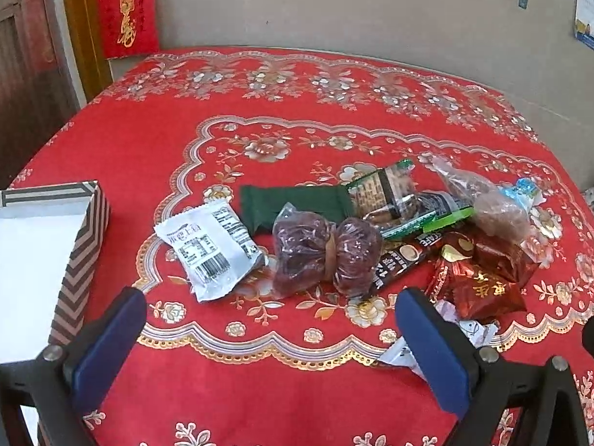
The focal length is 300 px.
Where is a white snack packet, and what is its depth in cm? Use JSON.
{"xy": [216, 250], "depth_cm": 19.7}
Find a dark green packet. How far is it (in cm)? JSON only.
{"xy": [262, 202], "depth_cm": 24.4}
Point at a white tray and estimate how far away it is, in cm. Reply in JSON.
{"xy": [24, 308], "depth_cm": 16.5}
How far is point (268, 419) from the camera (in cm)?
13.9
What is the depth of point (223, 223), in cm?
21.8
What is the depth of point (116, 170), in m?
0.285
